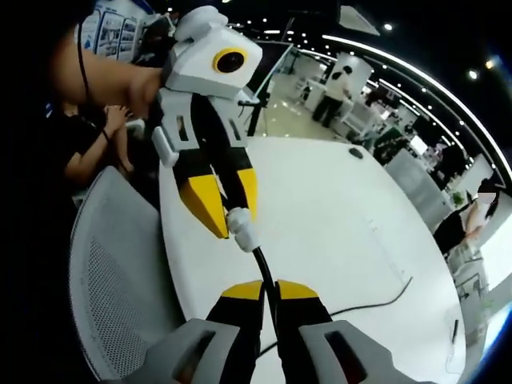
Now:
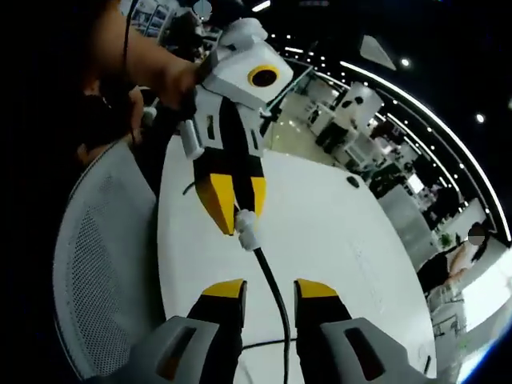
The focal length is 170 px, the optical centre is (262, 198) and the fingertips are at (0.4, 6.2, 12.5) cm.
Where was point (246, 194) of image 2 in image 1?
[236, 191]
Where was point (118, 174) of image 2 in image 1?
[115, 197]
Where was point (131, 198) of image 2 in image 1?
[133, 217]
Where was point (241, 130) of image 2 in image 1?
[218, 123]
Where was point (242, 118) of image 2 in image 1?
[218, 111]
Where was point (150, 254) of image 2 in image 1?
[163, 268]
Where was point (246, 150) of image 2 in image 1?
[227, 143]
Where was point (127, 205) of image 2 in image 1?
[131, 225]
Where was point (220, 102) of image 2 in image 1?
[190, 99]
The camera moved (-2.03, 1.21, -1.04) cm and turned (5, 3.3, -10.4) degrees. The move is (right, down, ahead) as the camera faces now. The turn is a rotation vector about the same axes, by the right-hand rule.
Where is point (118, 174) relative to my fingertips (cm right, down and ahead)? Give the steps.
Match in image 1: (115, 197)
Lens distortion: too large to triangulate
Estimated depth ≈ 19.6 cm
Right of the camera ≈ -23.0 cm
Down from the camera ≈ -4.0 cm
Offset = (right, down, depth) − fingertips = (-23.0, -4.0, 19.6) − (0.4, 6.2, 12.5) = (-23.4, -10.2, 7.1) cm
Between the fingers? no
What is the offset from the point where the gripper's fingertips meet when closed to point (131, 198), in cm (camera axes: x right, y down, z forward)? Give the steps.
Match in image 1: (133, 217)
Lens distortion: too large to triangulate
Estimated depth ≈ 23.5 cm
Right of the camera ≈ -23.3 cm
Down from the camera ≈ -0.2 cm
Offset = (right, down, depth) − fingertips = (-23.3, -0.2, 23.5) − (0.4, 6.2, 12.5) = (-23.7, -6.4, 11.0) cm
Between the fingers? no
